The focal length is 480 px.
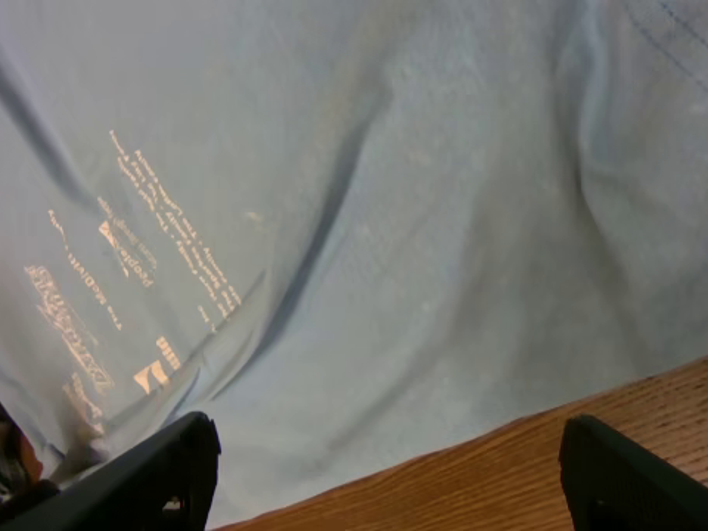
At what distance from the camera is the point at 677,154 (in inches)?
4.89

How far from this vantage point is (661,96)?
0.122 m

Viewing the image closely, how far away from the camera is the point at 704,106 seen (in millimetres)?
118

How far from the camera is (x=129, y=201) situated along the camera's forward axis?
0.942ft

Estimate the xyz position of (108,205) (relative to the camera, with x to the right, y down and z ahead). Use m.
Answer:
(-0.149, -0.036, 0.301)

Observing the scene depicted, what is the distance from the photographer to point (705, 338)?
0.437 feet

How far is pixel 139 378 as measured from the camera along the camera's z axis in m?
0.348

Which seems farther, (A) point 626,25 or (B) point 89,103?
(B) point 89,103

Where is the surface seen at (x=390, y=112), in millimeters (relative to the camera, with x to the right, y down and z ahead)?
(13, -55, 172)

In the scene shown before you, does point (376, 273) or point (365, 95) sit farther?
point (376, 273)

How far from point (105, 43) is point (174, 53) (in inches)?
2.16

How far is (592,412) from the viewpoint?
0.534 ft

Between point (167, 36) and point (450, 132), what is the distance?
149 millimetres

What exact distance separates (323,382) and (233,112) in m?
0.133

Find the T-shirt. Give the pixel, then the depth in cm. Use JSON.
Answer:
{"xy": [437, 193], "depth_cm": 17.1}

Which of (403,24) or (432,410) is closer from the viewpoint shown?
(403,24)

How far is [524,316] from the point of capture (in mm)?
165

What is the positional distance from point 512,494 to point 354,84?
0.175 m
